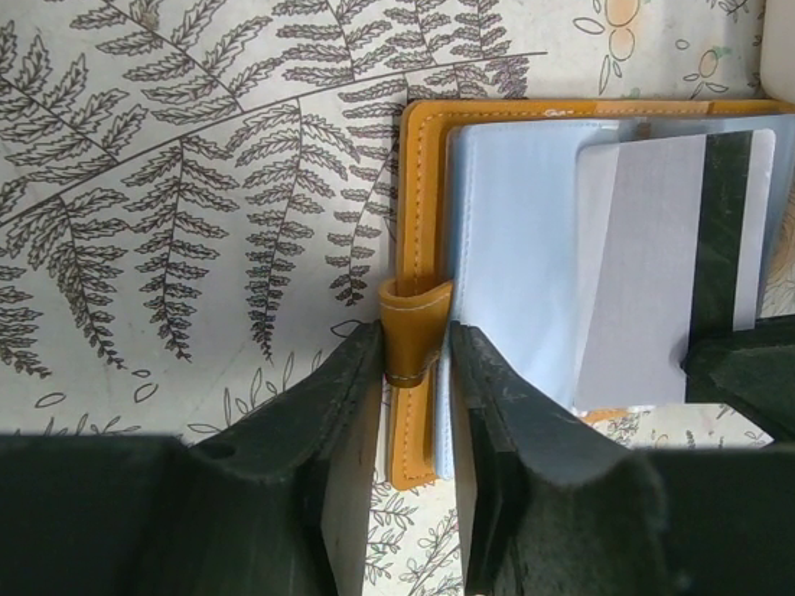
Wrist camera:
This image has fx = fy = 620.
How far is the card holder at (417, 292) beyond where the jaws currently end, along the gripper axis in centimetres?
1.0 cm

